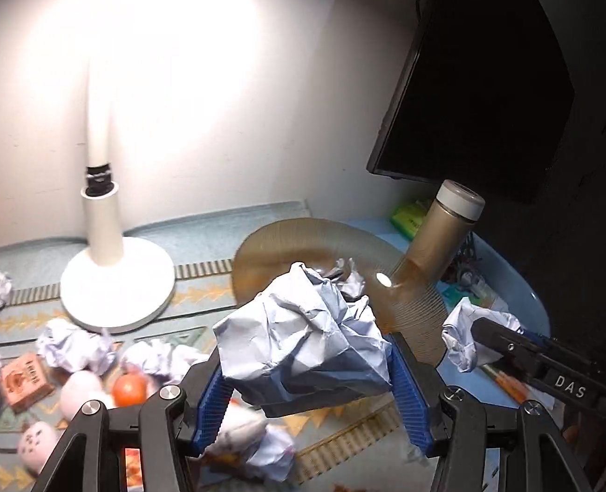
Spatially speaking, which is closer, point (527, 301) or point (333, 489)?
point (333, 489)

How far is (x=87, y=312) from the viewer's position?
0.24m

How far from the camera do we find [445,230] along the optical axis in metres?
0.35

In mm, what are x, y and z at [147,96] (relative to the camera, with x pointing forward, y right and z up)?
(281, -192, 188)

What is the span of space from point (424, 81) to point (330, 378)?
0.39m

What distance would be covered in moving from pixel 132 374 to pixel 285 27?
0.43 meters

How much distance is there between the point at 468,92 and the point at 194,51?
39.6 centimetres

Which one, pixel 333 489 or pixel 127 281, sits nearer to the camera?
pixel 333 489

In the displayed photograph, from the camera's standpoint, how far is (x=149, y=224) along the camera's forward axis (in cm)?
38.8

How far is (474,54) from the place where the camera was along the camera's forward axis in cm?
30.1

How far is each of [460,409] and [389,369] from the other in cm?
3.9

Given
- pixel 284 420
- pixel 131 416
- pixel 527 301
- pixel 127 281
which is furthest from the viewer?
pixel 527 301

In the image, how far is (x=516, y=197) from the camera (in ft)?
1.73

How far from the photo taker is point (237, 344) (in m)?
0.09

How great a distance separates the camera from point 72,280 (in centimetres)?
26.6

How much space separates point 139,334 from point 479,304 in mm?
551

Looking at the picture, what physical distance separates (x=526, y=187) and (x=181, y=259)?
0.73m

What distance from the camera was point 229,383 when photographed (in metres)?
0.09

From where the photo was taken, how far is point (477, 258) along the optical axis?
51.6cm

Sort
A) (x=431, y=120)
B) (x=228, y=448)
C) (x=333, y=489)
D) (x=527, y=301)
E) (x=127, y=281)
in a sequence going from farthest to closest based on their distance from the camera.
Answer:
(x=527, y=301)
(x=431, y=120)
(x=127, y=281)
(x=333, y=489)
(x=228, y=448)

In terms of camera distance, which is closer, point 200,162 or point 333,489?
point 333,489

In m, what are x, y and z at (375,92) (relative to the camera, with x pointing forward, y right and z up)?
(0.428, 0.121, 0.263)

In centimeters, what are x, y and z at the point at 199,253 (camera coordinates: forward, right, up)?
(39.6, -15.1, -1.0)
